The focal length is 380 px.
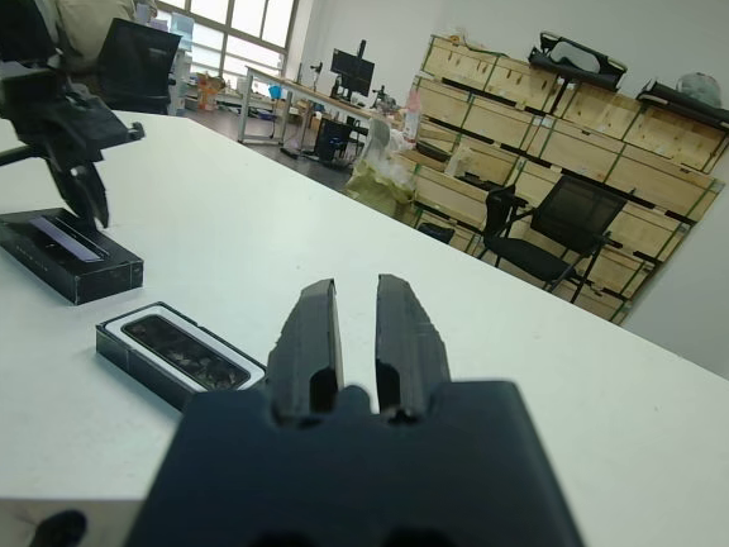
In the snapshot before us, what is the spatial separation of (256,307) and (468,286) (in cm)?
36.1

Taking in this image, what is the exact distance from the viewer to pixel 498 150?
2887 millimetres

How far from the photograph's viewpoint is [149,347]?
23.1 cm

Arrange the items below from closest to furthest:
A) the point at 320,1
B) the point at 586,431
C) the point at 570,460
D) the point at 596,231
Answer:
1. the point at 570,460
2. the point at 586,431
3. the point at 596,231
4. the point at 320,1

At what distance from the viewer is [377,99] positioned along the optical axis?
3.568 m

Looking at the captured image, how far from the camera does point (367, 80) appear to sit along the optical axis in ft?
12.490

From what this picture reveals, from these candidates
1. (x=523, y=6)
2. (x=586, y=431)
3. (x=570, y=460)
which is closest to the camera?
(x=570, y=460)

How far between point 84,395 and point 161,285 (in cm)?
13.1

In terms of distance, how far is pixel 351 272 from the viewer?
484mm

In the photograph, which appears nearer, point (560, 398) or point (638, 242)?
point (560, 398)

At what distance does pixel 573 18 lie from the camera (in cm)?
288.6

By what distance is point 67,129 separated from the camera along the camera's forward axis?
0.291 m

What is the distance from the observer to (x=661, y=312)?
236.2cm

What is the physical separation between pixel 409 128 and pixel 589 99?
1.217m

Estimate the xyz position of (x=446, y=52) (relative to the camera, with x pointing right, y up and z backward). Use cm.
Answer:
(63.0, 170.0, -303.4)

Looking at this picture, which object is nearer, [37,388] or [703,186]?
[37,388]

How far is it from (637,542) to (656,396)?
28.7cm

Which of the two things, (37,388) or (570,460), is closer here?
(37,388)

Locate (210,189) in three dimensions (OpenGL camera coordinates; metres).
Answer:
(-0.238, 0.129, -0.591)

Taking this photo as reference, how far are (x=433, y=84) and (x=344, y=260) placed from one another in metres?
3.009

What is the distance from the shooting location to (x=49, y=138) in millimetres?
297

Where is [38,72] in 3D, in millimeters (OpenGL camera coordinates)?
(-247, 152, -288)

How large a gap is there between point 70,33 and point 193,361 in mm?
2437
